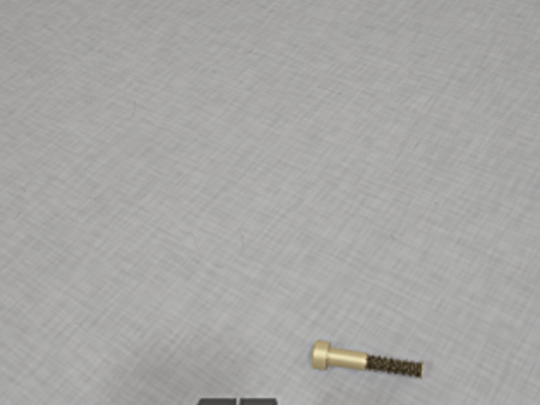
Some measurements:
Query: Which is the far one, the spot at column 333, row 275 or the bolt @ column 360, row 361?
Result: The spot at column 333, row 275 is more distant.
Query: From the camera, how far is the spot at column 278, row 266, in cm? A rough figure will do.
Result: That's 23 centimeters.
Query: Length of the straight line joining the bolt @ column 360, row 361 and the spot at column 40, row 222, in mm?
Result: Somewhere around 144 millimeters.
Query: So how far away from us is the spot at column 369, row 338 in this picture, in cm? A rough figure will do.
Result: 20 centimeters or so.
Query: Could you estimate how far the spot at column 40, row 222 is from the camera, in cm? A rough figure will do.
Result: Roughly 26 centimeters.
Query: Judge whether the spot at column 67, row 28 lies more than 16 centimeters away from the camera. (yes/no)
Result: yes
